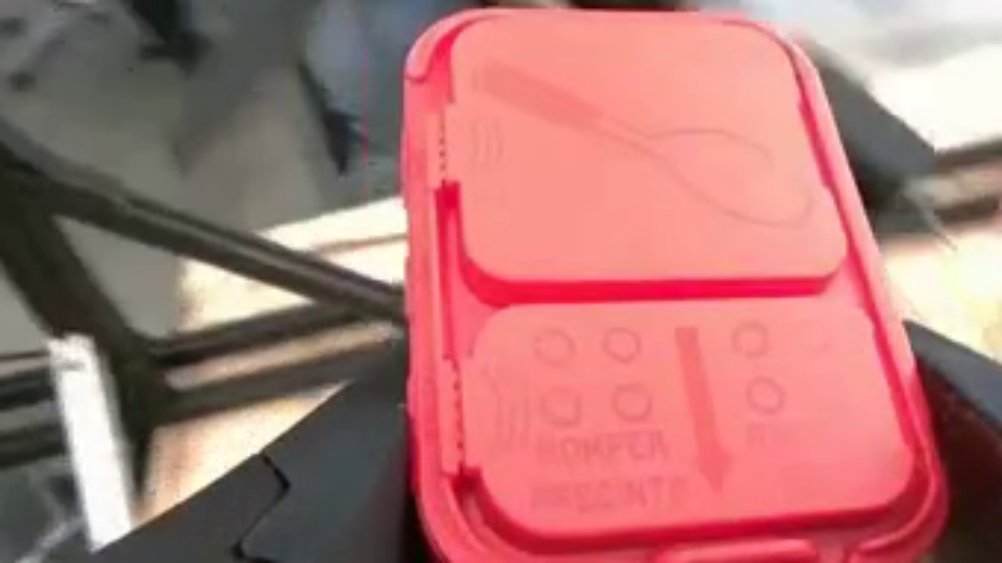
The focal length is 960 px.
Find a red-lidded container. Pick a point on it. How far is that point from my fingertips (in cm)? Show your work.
Where the fingertips would meet: at (691, 383), depth ≈ 10.9 cm
Red-lidded container: at (679, 476), depth ≈ 7.8 cm
Ahead = object depth - fingertip depth = 7.8 - 10.9 = -3.1 cm
Right of the fingertips ≈ -0.4 cm
Down from the fingertips ≈ 0.2 cm
Straight-line distance = √(ahead² + right² + down²) = √((-3.1)² + (-0.4)² + 0.2²) = 3.1 cm
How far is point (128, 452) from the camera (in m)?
0.654
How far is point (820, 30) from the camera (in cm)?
244.4
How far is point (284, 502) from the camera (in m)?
0.067
